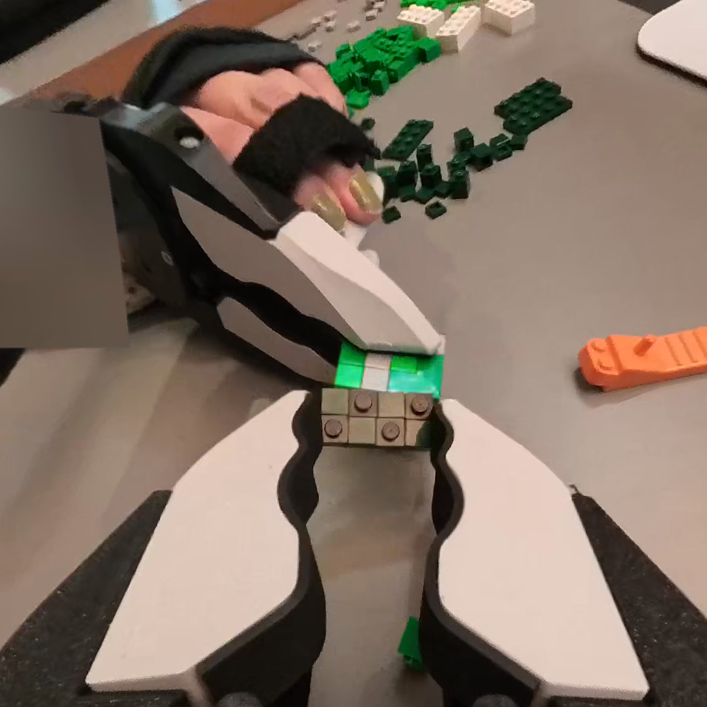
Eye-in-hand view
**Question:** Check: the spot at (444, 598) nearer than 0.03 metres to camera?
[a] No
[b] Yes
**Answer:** [a]

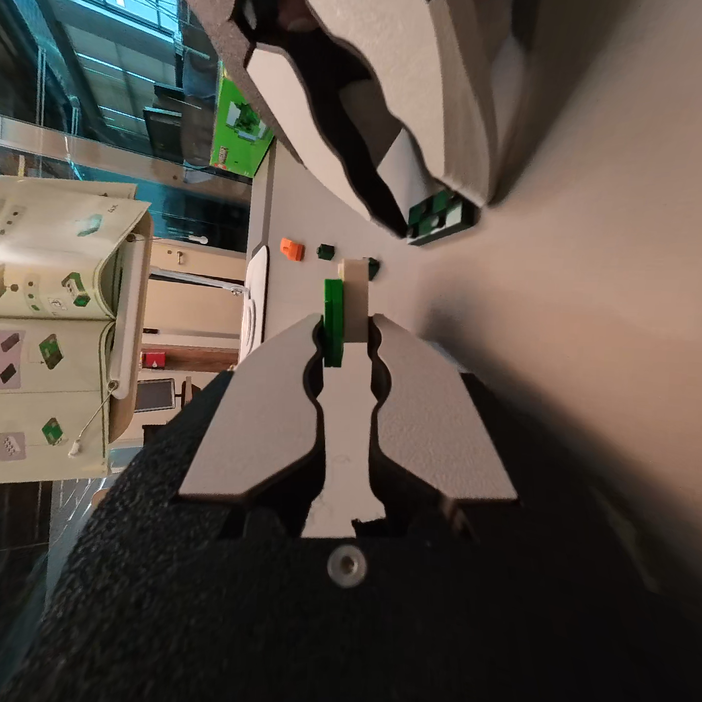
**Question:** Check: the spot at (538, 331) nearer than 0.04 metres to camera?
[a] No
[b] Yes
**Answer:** [a]

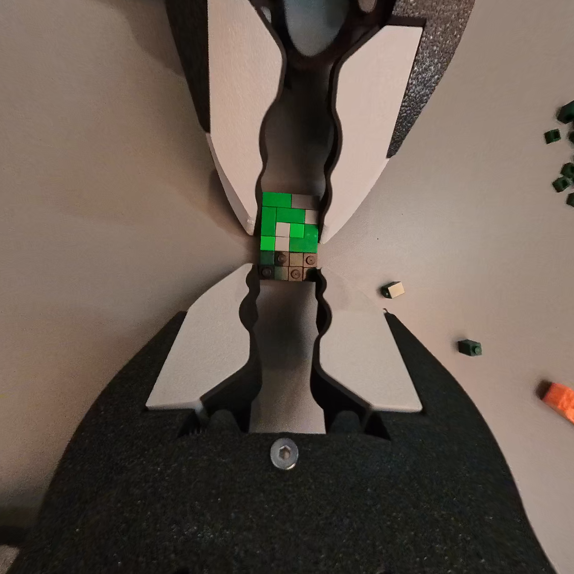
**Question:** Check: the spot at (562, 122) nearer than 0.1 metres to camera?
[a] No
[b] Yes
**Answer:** [a]

